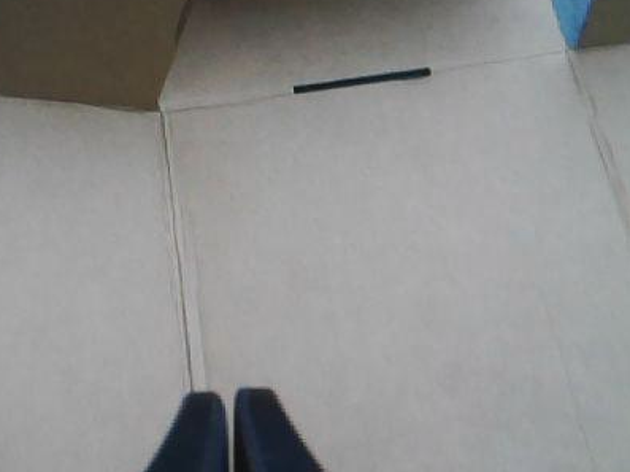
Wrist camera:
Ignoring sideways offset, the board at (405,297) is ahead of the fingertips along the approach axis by 0.19 m.
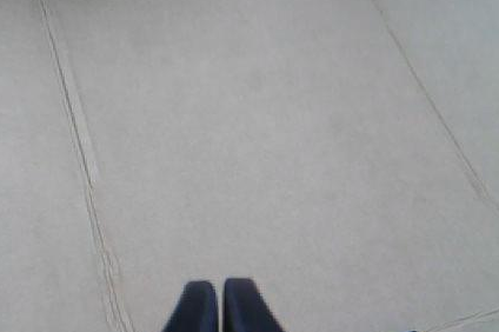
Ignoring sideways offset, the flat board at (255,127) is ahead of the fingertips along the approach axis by 0.20 m.
